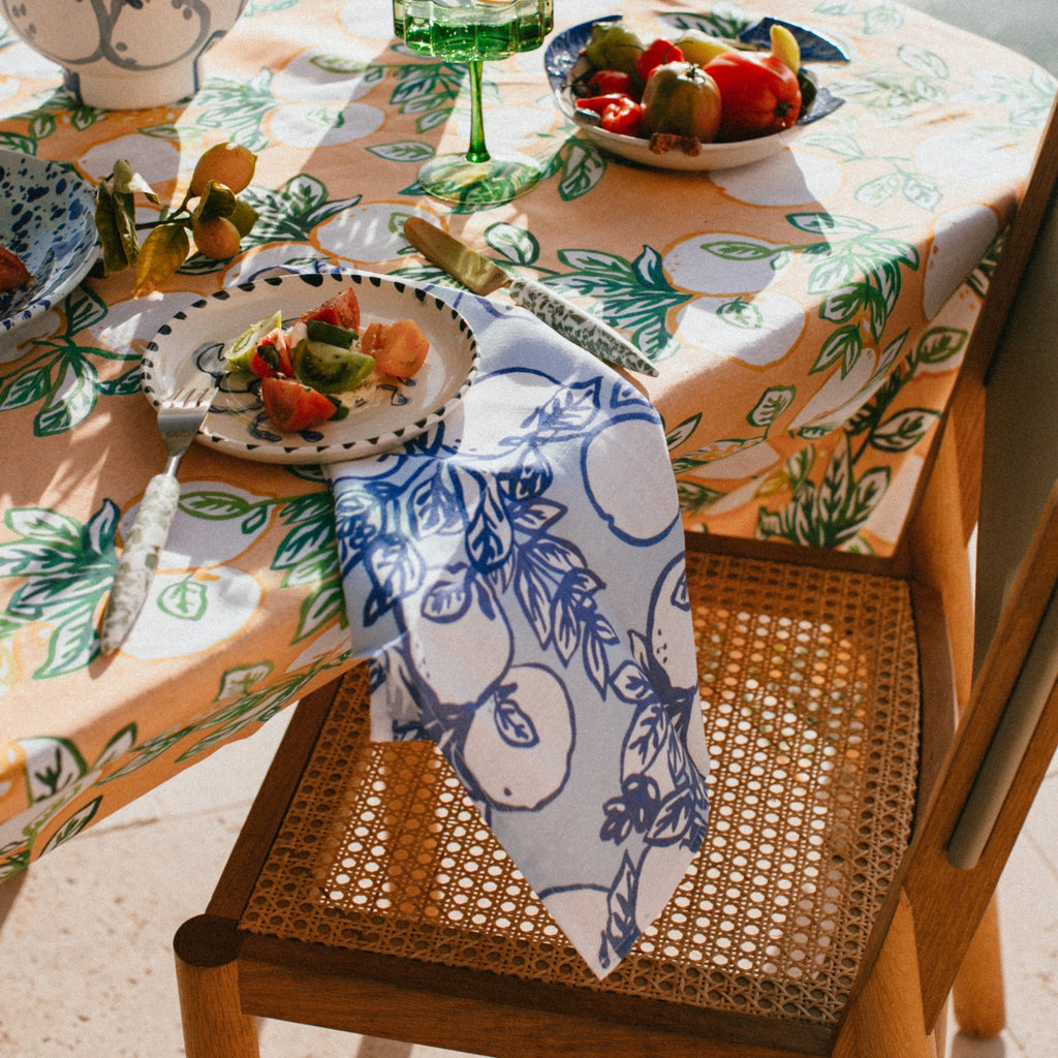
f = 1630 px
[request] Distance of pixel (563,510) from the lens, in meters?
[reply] 1.017 m
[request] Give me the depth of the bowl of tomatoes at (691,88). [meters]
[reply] 1.288 m
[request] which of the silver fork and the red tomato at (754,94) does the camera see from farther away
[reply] the red tomato
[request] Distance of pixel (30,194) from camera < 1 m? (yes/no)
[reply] no
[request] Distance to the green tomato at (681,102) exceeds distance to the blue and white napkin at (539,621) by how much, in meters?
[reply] 0.305 m
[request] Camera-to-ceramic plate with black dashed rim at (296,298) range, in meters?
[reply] 1.136 m
